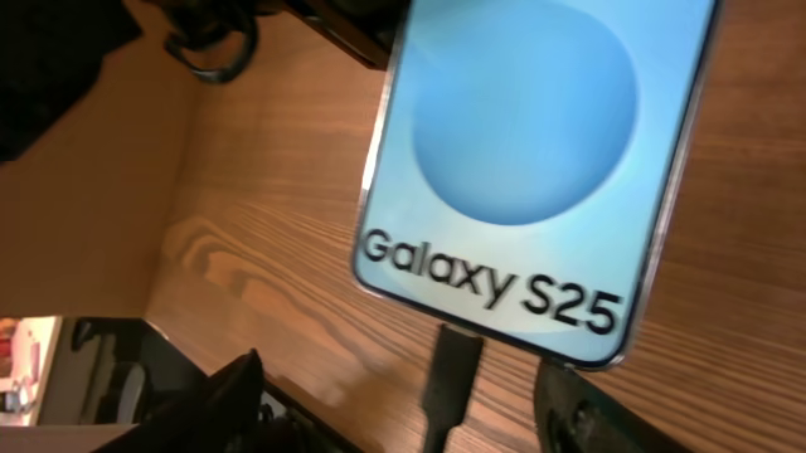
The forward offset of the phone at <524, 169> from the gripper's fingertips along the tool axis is 2 cm.
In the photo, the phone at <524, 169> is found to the right of the gripper.
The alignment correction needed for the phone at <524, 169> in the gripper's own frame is 3 cm right and 4 cm up.
